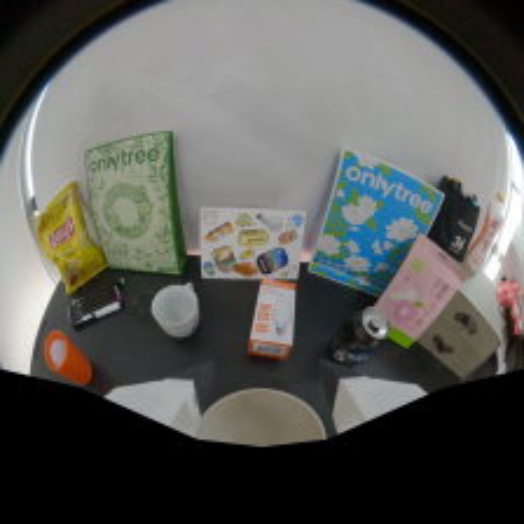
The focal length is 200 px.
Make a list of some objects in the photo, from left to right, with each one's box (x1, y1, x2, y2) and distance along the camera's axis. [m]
green onlytree box: [84, 131, 187, 274]; 0.285 m
white mug: [152, 283, 199, 337]; 0.332 m
beige bowl: [196, 388, 325, 447]; 0.222 m
light bulb box: [248, 278, 297, 360]; 0.280 m
blue floral box: [309, 150, 444, 297]; 0.315 m
black soda can: [328, 306, 391, 365]; 0.252 m
pink box: [374, 234, 463, 346]; 0.268 m

